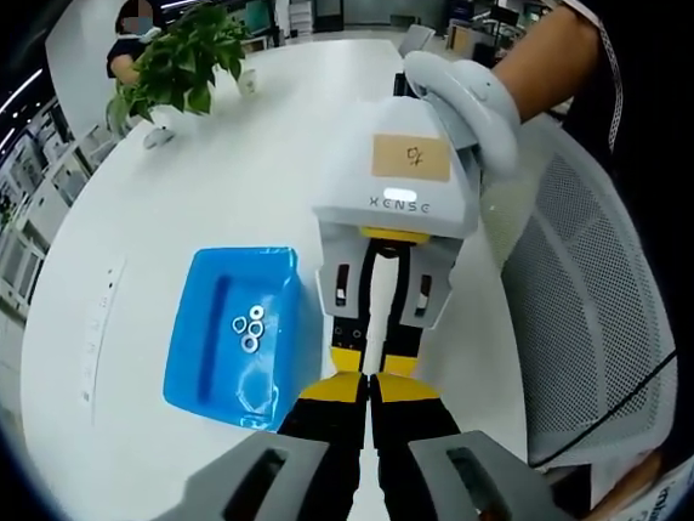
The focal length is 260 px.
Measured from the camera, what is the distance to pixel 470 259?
0.937 ft

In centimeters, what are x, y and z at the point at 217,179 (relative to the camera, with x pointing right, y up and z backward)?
(-23.3, 14.3, -40.1)

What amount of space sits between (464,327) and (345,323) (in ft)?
0.50

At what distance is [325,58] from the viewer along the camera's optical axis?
0.84 meters

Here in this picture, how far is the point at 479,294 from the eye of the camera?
10.24 inches

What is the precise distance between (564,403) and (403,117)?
0.30m

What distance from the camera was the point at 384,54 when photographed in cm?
87.2

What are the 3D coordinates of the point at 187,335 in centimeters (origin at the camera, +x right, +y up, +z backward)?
(-16.4, -7.6, -21.6)

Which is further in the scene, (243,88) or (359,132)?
(243,88)

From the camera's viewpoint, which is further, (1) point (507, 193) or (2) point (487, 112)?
(1) point (507, 193)

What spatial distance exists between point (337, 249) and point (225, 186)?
33.1 centimetres

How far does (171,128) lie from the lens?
1.722 ft

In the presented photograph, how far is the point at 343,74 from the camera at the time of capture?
67.8cm

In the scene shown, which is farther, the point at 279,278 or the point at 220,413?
the point at 279,278

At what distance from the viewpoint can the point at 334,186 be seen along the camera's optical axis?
0.271 feet

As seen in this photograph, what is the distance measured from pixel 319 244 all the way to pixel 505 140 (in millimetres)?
259

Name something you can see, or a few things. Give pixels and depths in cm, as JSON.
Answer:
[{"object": "container", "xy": [210, 372], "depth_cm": 22.8}]

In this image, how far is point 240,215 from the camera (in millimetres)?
346
